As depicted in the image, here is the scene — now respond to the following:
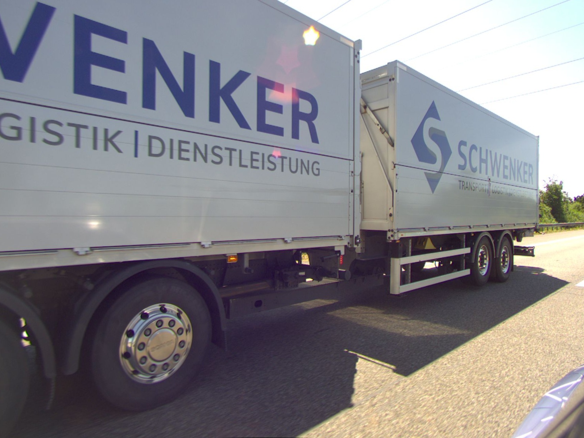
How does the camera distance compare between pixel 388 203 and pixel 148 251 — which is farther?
pixel 388 203

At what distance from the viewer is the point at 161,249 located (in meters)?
2.65

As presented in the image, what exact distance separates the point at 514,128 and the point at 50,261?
30.7ft

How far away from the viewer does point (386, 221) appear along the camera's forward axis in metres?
5.60

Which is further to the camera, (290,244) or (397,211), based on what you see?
(397,211)

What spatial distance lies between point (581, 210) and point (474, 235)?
66.1 meters

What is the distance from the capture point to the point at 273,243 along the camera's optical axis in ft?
11.0

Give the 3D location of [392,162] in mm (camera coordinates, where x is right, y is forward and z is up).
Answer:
(1470, 5468, 805)

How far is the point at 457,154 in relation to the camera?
6.45 meters

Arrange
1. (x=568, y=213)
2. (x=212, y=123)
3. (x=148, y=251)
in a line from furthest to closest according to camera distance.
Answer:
(x=568, y=213), (x=212, y=123), (x=148, y=251)

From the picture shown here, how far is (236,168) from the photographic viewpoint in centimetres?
317

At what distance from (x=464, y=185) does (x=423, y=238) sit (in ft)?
4.64

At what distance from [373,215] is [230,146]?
2523 mm

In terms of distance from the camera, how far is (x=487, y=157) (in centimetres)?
749

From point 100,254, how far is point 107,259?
0.06 meters

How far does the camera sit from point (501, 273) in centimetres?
852

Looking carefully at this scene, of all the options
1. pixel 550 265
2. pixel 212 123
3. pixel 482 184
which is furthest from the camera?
pixel 550 265

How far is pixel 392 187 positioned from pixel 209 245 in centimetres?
348

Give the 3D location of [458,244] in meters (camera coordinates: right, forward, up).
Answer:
(3.45, 7.81, -0.50)

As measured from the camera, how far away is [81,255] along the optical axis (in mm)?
2303

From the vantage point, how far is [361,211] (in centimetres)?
581

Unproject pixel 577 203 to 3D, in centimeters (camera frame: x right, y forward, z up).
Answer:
(4754, 6424, 255)
